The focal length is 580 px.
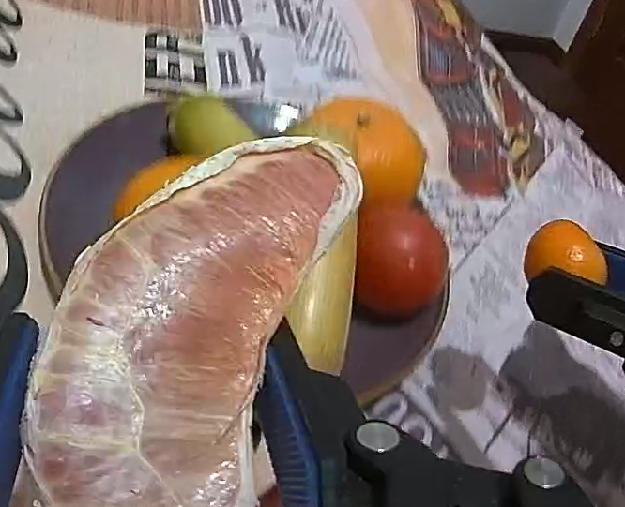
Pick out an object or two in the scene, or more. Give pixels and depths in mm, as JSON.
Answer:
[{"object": "peeled pomelo segment", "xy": [183, 371], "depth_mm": 99}]

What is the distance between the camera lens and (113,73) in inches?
12.93

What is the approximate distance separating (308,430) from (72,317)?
0.156 ft

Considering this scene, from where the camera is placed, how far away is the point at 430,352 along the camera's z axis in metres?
0.273

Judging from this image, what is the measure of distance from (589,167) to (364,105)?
0.263m

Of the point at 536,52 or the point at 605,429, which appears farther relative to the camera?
the point at 536,52

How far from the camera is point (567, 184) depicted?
40.6 centimetres

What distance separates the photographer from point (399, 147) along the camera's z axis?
0.276m

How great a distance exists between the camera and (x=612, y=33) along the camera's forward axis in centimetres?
190.1

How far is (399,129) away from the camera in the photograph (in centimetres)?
27.9

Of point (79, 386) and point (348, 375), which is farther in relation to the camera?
point (348, 375)

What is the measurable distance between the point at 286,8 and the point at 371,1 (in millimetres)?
83

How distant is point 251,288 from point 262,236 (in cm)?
1.1

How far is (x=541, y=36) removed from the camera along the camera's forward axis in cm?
211.2

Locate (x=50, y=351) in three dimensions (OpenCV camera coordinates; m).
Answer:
(-0.046, 0.019, 0.096)

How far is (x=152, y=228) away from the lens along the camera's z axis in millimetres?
110

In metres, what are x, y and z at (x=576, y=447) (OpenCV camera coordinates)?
(0.143, 0.101, 0.268)

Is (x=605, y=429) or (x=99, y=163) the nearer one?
(x=99, y=163)
